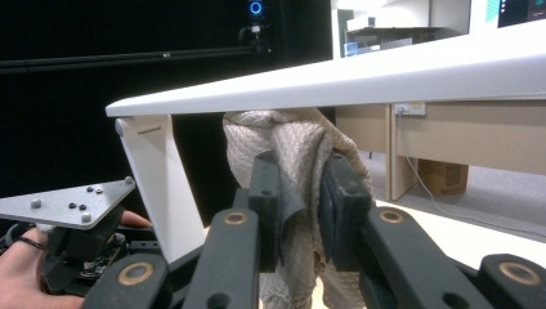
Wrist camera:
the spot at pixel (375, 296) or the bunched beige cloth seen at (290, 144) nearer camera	the spot at pixel (375, 296)
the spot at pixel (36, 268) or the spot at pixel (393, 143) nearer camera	the spot at pixel (36, 268)
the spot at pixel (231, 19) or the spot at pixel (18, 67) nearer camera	the spot at pixel (18, 67)
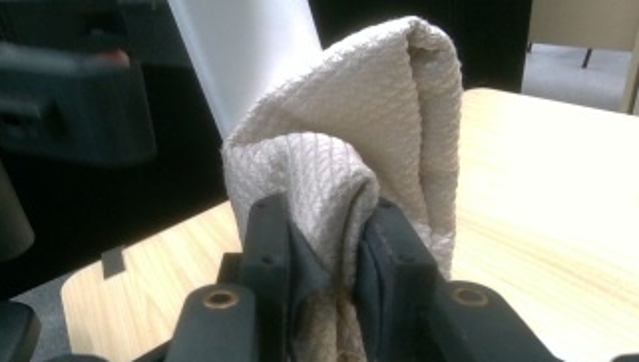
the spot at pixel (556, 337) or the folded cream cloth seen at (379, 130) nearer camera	the folded cream cloth seen at (379, 130)
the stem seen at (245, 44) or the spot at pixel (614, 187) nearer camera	the stem seen at (245, 44)
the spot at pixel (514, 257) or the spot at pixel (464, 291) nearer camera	the spot at pixel (464, 291)
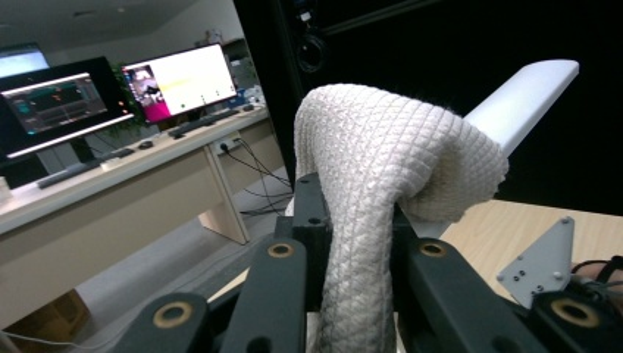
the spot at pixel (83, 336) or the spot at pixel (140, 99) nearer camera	the spot at pixel (83, 336)
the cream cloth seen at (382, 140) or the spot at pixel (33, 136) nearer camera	the cream cloth seen at (382, 140)
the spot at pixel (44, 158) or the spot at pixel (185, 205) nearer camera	the spot at pixel (185, 205)
